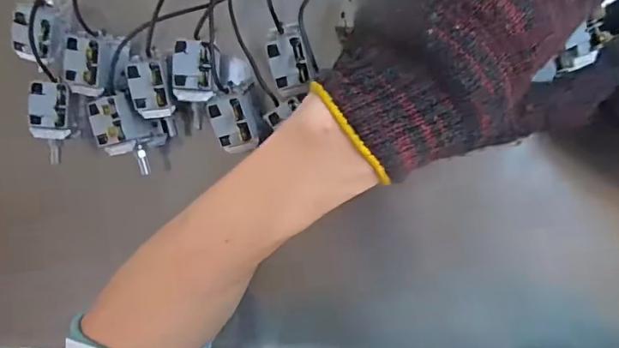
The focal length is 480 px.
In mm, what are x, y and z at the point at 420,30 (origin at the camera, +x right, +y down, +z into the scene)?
(50, -64, 216)

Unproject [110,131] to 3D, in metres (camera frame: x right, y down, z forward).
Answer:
(-0.125, -0.027, 0.302)

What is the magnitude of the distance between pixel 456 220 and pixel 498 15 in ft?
1.164

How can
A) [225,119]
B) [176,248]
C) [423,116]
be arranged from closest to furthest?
[423,116], [176,248], [225,119]

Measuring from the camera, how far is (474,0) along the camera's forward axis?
20.6cm

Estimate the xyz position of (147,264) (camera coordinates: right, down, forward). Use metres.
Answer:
(-0.094, 0.052, 0.278)

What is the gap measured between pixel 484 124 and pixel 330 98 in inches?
3.10

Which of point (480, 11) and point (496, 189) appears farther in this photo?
point (496, 189)

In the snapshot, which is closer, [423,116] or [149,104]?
[423,116]

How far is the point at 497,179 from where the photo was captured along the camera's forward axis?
0.520 m

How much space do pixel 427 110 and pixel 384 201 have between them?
0.312 meters

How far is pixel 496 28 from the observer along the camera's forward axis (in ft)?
0.690

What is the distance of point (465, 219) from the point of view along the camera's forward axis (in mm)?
530

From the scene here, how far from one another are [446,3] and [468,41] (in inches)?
0.76

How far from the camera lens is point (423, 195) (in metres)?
0.538

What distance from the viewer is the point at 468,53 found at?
0.215 meters

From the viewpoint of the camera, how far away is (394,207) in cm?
53.6

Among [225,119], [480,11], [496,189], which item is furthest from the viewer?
[496,189]

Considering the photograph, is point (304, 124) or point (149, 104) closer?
point (304, 124)

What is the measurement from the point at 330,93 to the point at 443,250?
0.349 meters

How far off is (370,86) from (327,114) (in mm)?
25

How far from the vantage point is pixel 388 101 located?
0.229 m

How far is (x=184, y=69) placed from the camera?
0.960 feet
